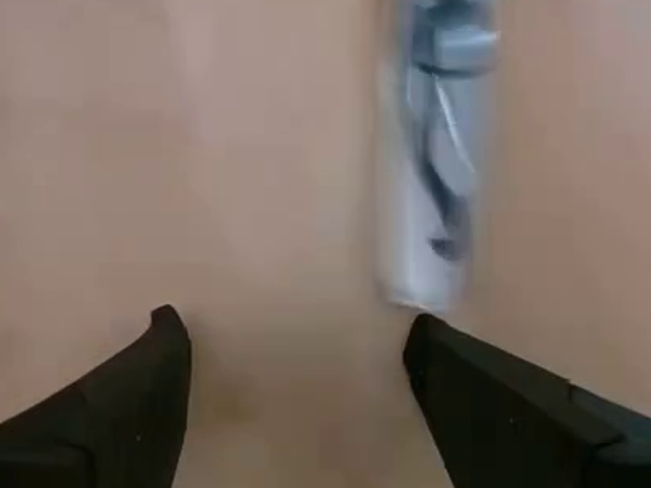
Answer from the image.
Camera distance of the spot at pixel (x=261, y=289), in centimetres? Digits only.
11.4

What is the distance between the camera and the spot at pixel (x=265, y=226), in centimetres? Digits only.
11.7

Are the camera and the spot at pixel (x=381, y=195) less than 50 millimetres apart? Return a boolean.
False

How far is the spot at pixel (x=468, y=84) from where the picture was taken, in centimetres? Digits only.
12.8

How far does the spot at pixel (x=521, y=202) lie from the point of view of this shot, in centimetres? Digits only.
12.3

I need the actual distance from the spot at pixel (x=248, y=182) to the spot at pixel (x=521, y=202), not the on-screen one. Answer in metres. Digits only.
0.062

